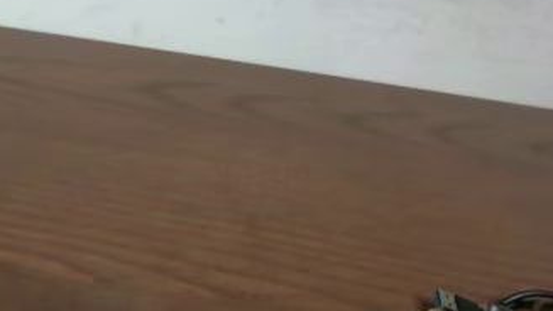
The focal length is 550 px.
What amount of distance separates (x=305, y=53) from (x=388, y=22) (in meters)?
0.094

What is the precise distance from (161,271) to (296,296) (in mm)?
84

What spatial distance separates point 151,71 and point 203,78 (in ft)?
0.178

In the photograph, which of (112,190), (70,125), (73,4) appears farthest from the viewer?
(73,4)

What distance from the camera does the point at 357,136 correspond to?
53.0cm

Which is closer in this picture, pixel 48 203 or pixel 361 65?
pixel 48 203

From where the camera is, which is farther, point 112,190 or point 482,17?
point 482,17

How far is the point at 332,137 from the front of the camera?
51.6 centimetres

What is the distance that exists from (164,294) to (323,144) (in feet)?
0.770

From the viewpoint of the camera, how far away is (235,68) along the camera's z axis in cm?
59.9

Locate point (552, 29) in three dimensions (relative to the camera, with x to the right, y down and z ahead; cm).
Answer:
(30.1, -14.0, 64.4)

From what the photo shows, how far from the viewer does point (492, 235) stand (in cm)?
44.2

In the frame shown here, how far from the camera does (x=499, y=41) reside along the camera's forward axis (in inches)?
25.35

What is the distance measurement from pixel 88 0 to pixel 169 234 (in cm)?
32.9

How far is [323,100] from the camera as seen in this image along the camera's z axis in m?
0.579

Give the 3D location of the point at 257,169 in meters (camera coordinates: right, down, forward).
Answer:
(-0.016, 0.011, 0.445)

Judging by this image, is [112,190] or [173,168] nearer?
[112,190]

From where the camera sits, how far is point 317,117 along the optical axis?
0.546 metres

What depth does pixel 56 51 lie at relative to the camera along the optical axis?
54.4 centimetres

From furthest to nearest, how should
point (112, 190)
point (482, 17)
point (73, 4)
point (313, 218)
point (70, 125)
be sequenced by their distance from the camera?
point (482, 17) > point (73, 4) > point (70, 125) > point (313, 218) > point (112, 190)

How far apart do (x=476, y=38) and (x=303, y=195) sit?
331 millimetres

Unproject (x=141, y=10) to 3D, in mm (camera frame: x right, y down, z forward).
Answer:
(-147, -157, 578)

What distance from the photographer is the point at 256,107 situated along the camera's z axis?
0.536 meters
